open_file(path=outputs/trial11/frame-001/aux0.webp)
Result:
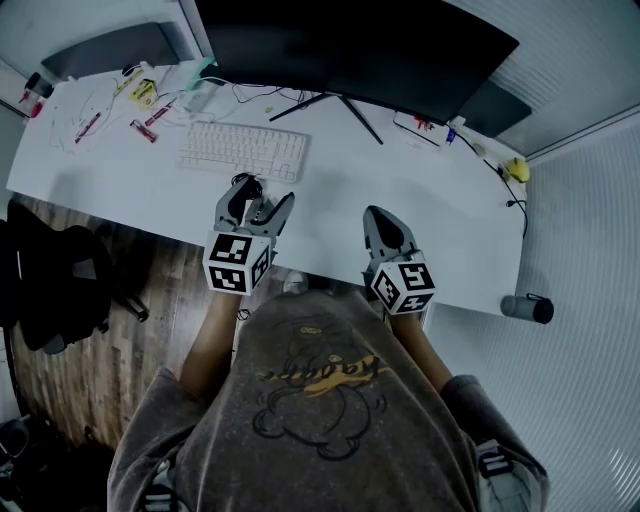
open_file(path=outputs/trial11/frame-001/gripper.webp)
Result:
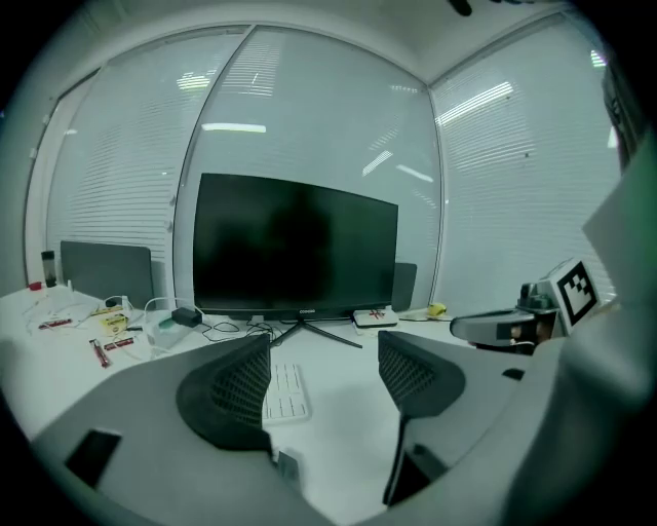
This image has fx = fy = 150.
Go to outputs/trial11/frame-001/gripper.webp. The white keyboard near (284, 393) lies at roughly 236 mm from the camera.
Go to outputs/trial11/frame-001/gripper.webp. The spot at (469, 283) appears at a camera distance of 628 mm.
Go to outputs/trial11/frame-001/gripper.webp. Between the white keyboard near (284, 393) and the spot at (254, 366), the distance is 264 mm.
